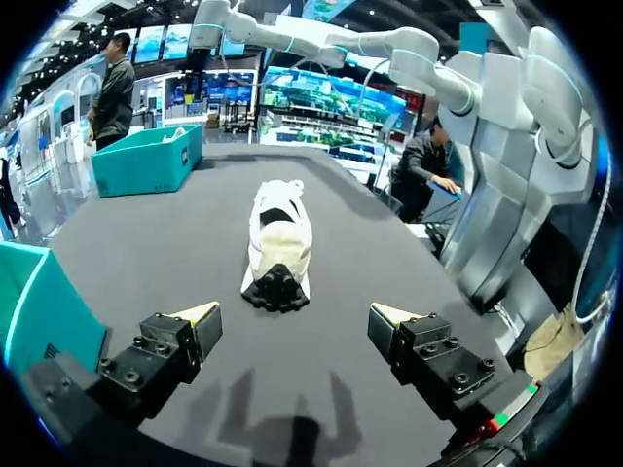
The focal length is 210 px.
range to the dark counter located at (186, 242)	32.9 cm.
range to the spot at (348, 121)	249.3 cm.
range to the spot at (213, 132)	463.6 cm.
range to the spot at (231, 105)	463.7 cm.
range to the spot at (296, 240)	21.3 cm.
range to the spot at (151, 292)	22.8 cm.
